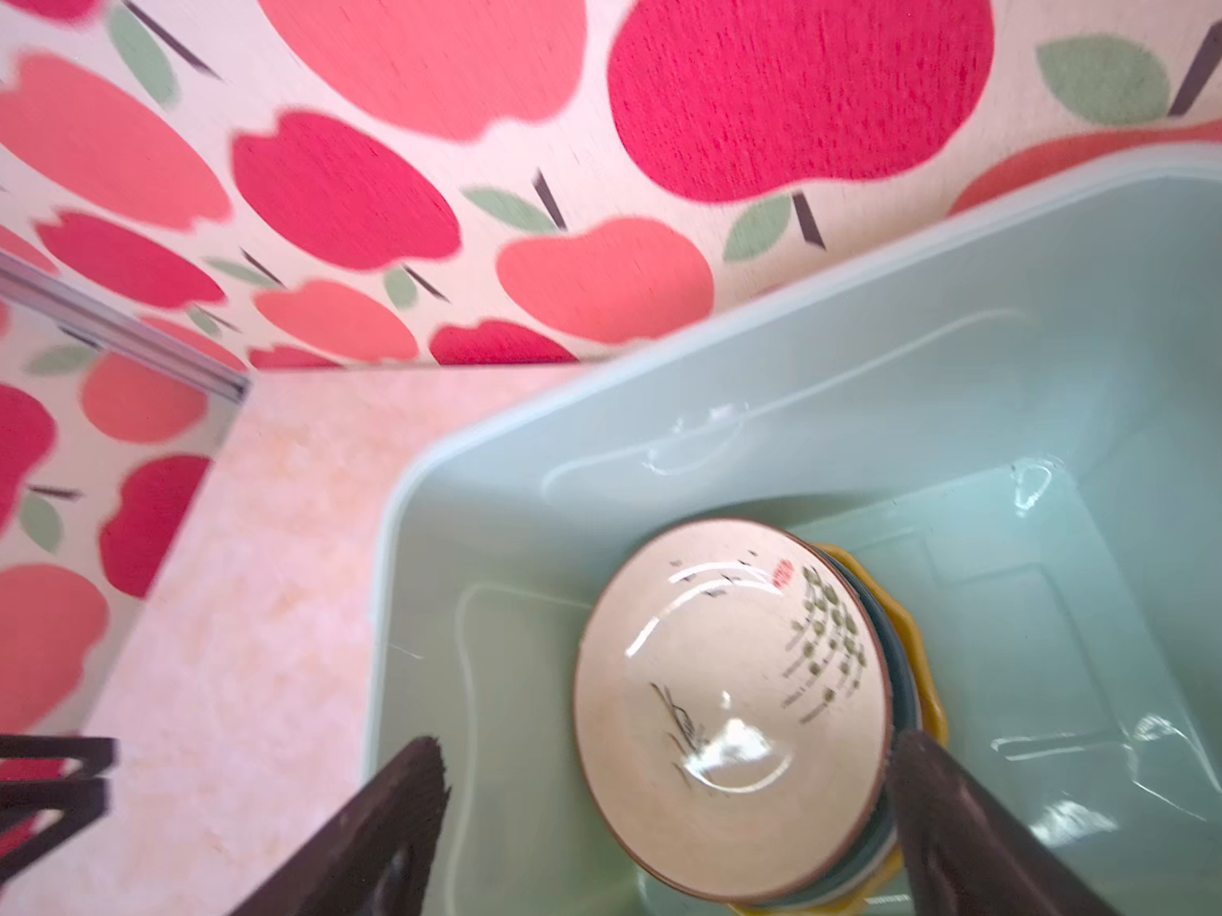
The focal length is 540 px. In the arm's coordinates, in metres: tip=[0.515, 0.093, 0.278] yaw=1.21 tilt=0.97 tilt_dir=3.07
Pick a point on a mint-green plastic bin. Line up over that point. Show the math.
Mint-green plastic bin: at (1135, 348)
Where the gripper would land: (819, 740)
Gap right in the image ≈ 0.154 m
Gap up in the image ≈ 0.137 m
Image right, in the arm's axes = (cos(yaw), sin(yaw)) = (cos(1.21), sin(1.21)) = (0.353, 0.936)
Image up, in the arm's axes = (-sin(yaw), cos(yaw)) = (-0.936, 0.353)
Move = gap right · image right + gap up · image up = 0.154 · (0.353, 0.936) + 0.137 · (-0.936, 0.353) = (-0.074, 0.193) m
Goal = tip + move = (0.515, 0.093) + (-0.074, 0.193) = (0.441, 0.286) m
Distance to move = √((-0.074)² + 0.193²) = 0.207 m
Lined up already (within 0.02 m)? 0.207 ≥ 0.02, so no
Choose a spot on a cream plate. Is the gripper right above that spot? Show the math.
Cream plate: at (728, 721)
Where the gripper would land: (819, 740)
Gap right in the image ≈ -0.050 m
Gap up in the image ≈ 0.009 m
Image right, in the arm's axes = (cos(yaw), sin(yaw)) = (cos(1.21), sin(1.21)) = (0.353, 0.936)
Image up, in the arm's axes = (-sin(yaw), cos(yaw)) = (-0.936, 0.353)
Move = gap right · image right + gap up · image up = -0.050 · (0.353, 0.936) + 0.009 · (-0.936, 0.353) = (-0.026, -0.044) m
Goal = tip + move = (0.515, 0.093) + (-0.026, -0.044) = (0.489, 0.049) m
Distance to move = √((-0.026)² + (-0.044)²) = 0.051 m
Lined up (within 0.02 m)? 0.051 ≥ 0.02, so no
